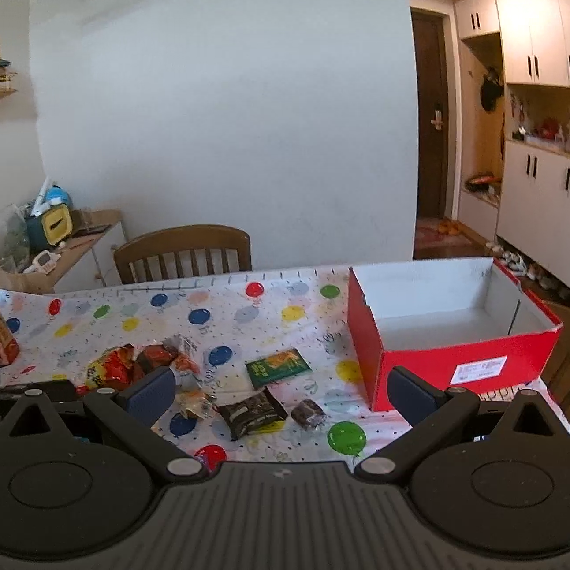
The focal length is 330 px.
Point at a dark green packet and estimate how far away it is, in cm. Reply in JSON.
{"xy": [284, 363], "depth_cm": 47.1}
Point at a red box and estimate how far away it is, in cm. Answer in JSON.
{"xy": [457, 322], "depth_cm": 52.1}
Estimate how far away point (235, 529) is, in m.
0.041
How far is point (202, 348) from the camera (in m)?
0.532
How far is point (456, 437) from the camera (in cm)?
7.0
